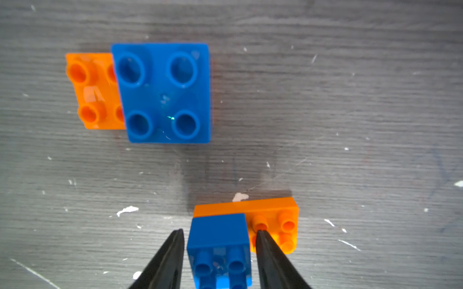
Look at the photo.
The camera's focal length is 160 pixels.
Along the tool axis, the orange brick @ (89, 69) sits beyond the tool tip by 0.9 cm.
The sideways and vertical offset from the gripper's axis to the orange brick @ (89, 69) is 5.6 cm left and 8.4 cm up.
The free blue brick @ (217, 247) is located 1.4 cm from the end effector's fingertips.
